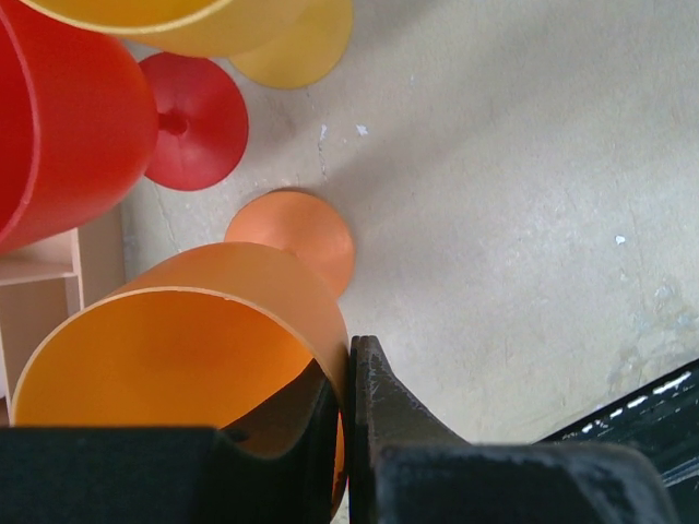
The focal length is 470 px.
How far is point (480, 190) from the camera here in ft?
0.88

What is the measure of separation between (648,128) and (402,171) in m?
0.14

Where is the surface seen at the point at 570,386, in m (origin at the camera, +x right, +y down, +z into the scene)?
(0.143, 0.081, 0.292)

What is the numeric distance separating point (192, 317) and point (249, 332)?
22 mm

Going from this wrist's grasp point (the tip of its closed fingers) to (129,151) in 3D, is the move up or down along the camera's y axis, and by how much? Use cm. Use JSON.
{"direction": "up", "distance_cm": 6.1}

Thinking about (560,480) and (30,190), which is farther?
(30,190)

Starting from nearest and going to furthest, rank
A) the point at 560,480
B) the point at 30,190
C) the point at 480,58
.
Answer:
the point at 560,480 < the point at 30,190 < the point at 480,58

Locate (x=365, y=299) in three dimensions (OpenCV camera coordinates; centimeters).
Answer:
(1.0, 2.3, 28.7)

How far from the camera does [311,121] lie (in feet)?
0.87

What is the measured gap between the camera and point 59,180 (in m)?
0.12

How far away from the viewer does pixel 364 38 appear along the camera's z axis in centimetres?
25.2

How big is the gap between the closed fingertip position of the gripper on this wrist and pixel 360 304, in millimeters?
140

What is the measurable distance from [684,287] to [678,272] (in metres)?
0.01

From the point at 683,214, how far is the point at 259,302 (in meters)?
0.27

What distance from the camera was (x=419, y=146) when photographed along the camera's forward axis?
0.864 ft

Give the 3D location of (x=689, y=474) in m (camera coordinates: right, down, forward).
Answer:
(0.225, 0.141, 0.292)

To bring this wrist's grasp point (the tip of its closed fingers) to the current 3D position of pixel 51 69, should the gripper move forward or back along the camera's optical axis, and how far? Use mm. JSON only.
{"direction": "back", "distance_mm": 37}

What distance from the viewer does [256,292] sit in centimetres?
11.3

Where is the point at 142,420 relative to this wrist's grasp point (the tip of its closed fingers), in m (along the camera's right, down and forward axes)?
(-0.067, 0.024, 0.003)

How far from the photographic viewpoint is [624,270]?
0.27m

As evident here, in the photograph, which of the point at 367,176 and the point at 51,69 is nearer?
the point at 51,69

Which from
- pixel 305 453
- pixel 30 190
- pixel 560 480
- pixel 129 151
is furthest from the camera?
pixel 129 151

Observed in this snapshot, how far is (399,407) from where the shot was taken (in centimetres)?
8.8

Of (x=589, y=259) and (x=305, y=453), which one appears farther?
(x=589, y=259)

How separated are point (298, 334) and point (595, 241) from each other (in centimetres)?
22.8

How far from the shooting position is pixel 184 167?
0.27 metres

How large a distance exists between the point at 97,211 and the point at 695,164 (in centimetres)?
29.8
